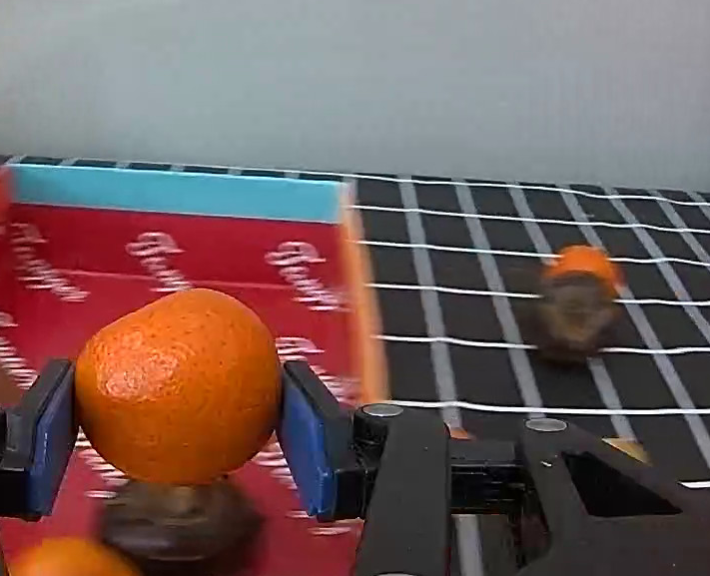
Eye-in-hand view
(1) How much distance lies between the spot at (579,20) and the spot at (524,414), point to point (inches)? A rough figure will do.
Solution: 13in
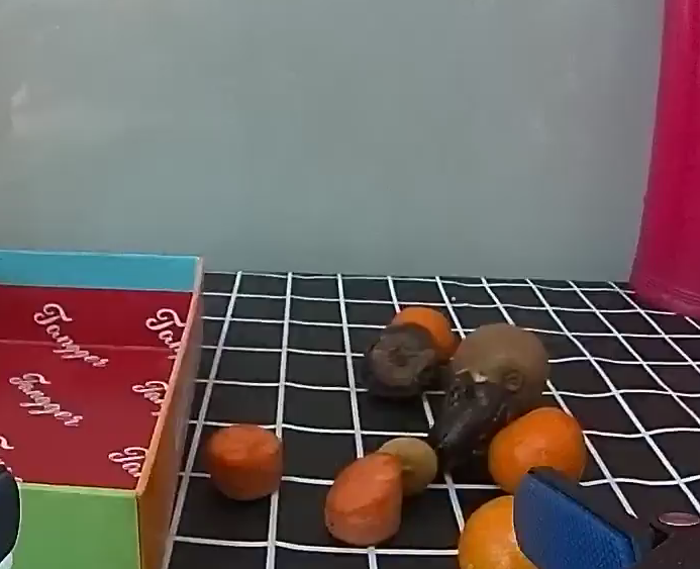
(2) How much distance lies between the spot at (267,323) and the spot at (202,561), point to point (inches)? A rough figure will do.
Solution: 10in
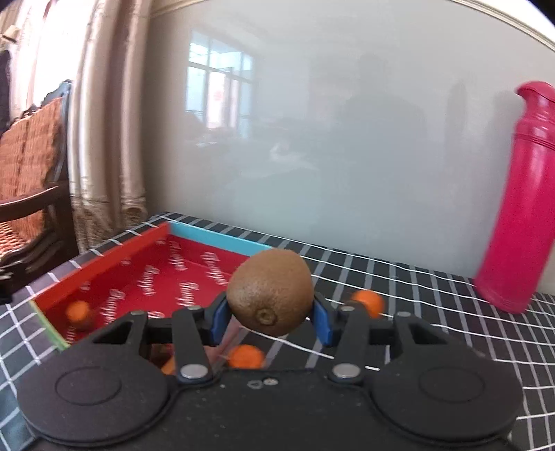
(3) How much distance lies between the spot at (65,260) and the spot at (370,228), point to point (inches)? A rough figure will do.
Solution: 32in
